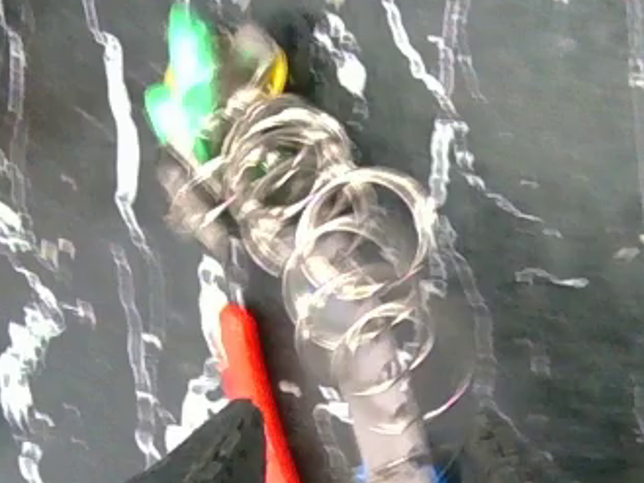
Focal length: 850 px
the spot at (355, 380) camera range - 19 cm
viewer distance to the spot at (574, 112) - 16 cm
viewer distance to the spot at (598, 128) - 16 cm
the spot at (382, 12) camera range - 19 cm
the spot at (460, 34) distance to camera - 18 cm
